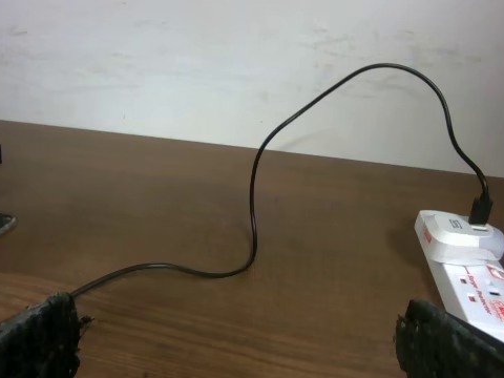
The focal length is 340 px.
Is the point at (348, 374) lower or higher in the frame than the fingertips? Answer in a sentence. In the frame, the point at (348, 374) appears lower than the fingertips.
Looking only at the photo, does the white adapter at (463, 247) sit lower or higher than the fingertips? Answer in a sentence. The white adapter at (463, 247) is higher in the photo.
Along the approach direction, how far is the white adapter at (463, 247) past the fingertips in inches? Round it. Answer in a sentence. In the gripper's forward direction, the gap from the tips to the white adapter at (463, 247) measures 8 inches.
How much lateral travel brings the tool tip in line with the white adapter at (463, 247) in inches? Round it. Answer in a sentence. The left/right gap between the gripper fingers and the white adapter at (463, 247) measures 8 inches to the right.
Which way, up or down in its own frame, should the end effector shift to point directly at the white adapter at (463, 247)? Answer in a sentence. To aim directly at the white adapter at (463, 247), the end effector must shift, in its own frame, down.
